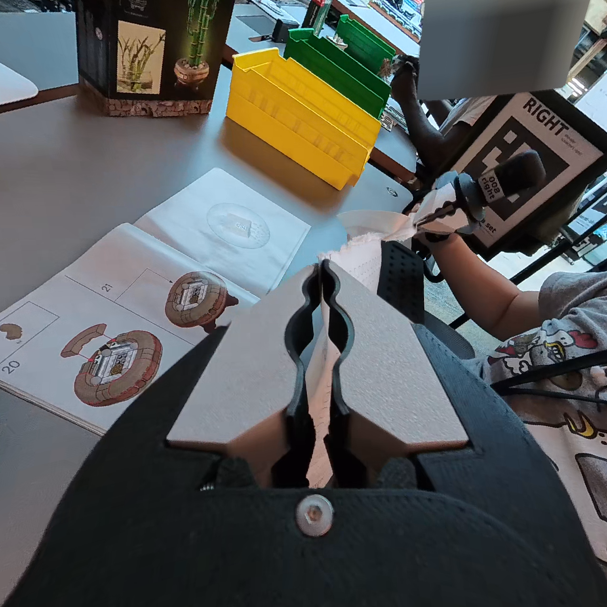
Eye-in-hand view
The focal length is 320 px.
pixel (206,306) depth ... 0.35 metres.
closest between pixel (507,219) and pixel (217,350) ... Pixel (217,350).
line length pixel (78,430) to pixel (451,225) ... 0.43 metres.
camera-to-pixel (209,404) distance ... 0.07 metres.
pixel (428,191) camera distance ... 0.76 metres.
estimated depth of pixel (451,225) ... 0.39 metres.
